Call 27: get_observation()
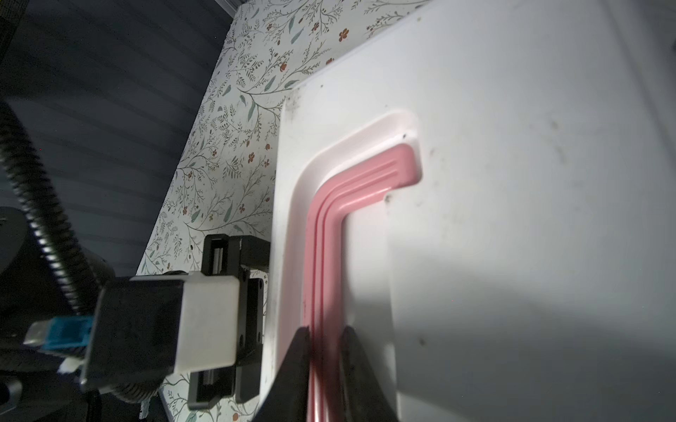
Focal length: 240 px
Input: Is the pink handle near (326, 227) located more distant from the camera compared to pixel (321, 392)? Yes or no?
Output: yes
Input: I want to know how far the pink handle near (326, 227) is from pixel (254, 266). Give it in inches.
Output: 3.3 inches
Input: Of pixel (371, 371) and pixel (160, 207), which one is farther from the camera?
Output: pixel (160, 207)
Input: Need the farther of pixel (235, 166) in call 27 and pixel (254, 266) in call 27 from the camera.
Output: pixel (235, 166) in call 27
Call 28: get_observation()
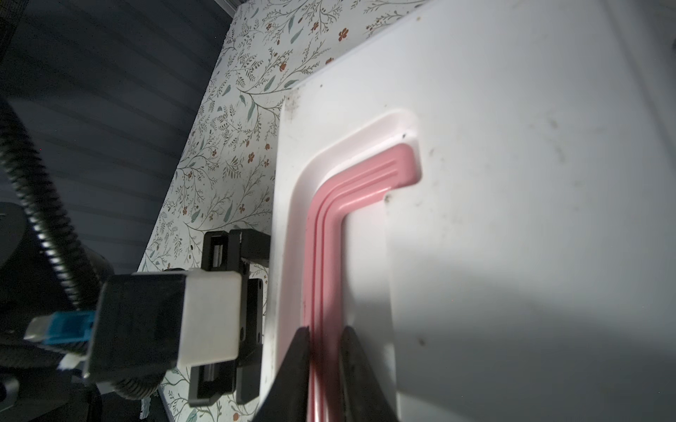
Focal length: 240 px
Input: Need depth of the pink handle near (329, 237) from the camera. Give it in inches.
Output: 4.2 inches
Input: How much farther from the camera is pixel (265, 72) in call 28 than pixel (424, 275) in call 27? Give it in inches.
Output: 13.5 inches
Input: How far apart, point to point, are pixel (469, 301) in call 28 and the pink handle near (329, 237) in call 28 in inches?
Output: 2.2 inches
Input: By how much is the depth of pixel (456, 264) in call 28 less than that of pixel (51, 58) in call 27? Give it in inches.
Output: 13.8 inches
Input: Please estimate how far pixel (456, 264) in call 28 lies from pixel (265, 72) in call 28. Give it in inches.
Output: 17.4 inches
